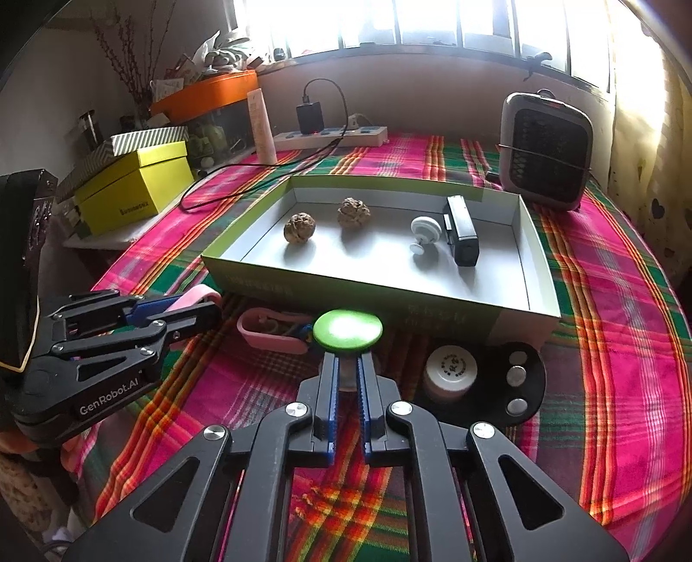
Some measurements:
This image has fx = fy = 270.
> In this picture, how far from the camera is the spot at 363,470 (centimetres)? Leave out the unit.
10
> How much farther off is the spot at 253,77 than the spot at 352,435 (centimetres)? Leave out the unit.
35
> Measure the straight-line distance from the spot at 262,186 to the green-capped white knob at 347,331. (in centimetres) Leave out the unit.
30
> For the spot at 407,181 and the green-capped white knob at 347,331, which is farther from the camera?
spot at 407,181
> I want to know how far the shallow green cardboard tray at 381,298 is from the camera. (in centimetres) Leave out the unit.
14
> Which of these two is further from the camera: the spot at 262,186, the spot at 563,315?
spot at 262,186
